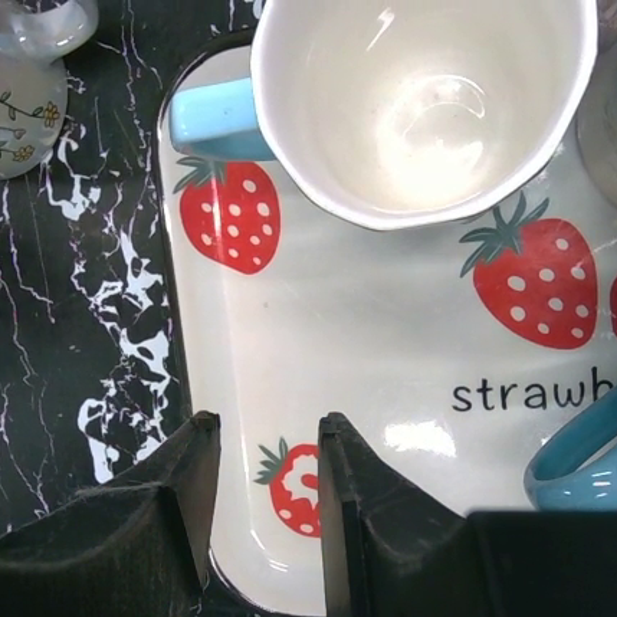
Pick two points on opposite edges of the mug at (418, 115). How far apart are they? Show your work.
Actual span ≈ 10.8 cm
Edge pixels: (168, 115), (573, 115)
Span in the image = 573 − 168 = 405 px
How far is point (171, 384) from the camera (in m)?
0.31
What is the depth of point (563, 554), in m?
0.03
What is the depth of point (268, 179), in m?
0.28
